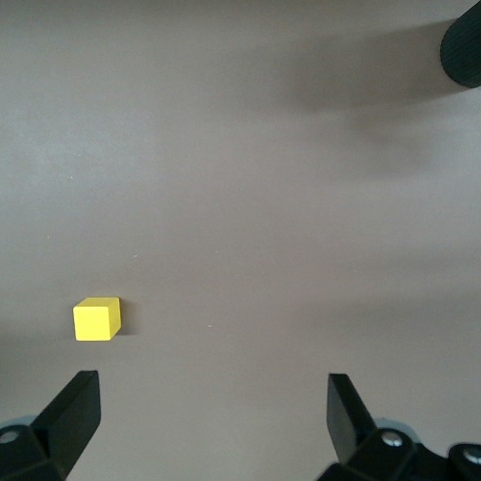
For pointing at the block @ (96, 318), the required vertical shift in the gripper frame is down.
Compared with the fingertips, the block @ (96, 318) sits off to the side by 186 millimeters to the left.
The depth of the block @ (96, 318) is 529 millimeters.
